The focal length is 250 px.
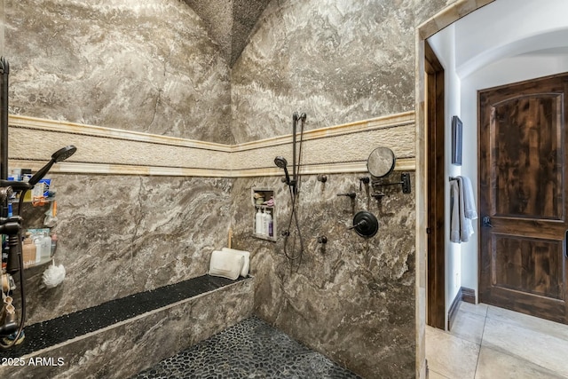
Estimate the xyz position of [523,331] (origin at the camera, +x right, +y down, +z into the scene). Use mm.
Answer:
(2212, 1313, 2285)

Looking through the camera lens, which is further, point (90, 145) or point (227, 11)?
point (227, 11)

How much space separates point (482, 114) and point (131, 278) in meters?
3.89

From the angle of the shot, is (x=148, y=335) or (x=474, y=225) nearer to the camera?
(x=148, y=335)

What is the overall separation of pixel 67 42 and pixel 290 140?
161 centimetres

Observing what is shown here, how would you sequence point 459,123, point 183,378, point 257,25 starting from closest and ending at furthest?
point 183,378 < point 257,25 < point 459,123

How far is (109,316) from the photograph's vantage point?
5.15 feet

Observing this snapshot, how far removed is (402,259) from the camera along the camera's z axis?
1.40 metres

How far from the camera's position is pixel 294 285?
1945mm

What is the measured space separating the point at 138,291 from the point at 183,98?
5.34 feet

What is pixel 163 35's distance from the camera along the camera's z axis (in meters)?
2.02

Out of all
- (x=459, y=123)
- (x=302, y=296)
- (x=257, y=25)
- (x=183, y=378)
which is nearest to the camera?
(x=183, y=378)

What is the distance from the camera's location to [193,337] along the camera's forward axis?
6.04 feet

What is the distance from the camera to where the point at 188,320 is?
1.80 metres

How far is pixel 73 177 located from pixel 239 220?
1300mm

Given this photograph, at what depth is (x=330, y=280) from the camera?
1.72 metres

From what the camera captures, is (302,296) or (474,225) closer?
(302,296)

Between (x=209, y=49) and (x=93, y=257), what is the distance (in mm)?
1986

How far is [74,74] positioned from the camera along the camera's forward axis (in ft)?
5.38

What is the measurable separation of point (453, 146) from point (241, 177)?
2.15 meters

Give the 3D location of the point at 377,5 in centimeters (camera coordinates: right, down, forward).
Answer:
(56, -111, 149)

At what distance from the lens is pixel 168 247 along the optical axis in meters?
2.07

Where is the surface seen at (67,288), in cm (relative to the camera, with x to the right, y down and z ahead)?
(-142, 64, 161)
